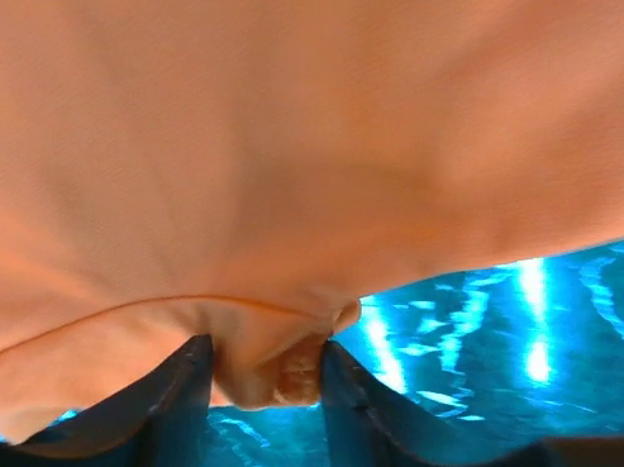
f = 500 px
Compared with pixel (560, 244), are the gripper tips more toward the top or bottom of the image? Bottom
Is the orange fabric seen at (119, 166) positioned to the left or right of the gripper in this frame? Left
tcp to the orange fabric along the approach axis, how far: Approximately 0.023 meters
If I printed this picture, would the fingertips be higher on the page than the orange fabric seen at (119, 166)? No
